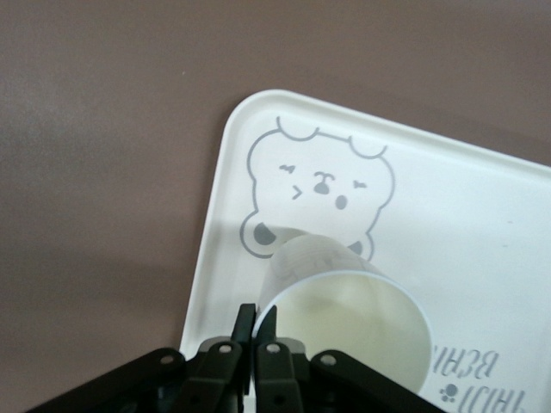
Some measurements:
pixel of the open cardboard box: not found
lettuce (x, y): not in view
